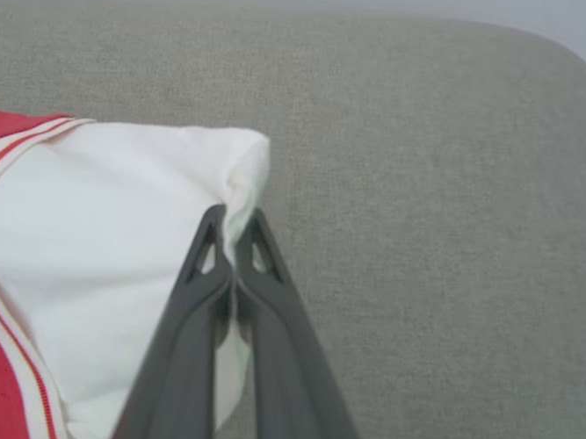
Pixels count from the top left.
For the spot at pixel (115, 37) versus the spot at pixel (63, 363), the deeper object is the spot at pixel (115, 37).
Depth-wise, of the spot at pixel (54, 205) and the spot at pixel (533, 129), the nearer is the spot at pixel (54, 205).
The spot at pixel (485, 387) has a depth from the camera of 24.1 cm.
